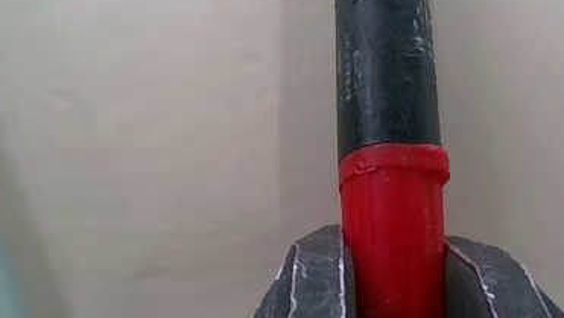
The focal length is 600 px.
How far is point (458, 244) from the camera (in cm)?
9.0
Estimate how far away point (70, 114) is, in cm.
10.7
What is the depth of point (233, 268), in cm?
10.1
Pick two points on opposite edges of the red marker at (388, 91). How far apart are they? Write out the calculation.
Actual size ≈ 1.6 cm
Edge pixels: (338, 93), (435, 90)
Size in pixels = √((435 - 338)² + (93 - 90)²) = 97 px
